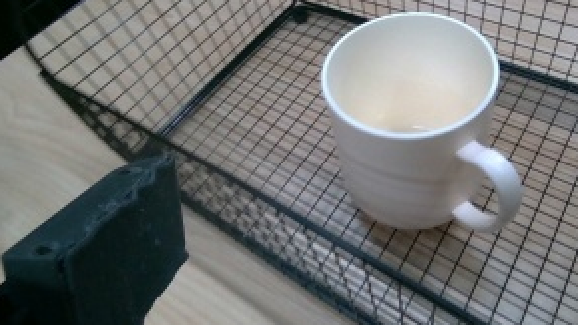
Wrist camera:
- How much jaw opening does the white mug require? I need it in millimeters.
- 71 mm
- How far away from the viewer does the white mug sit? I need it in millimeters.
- 246 mm
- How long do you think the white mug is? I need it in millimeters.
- 111 mm
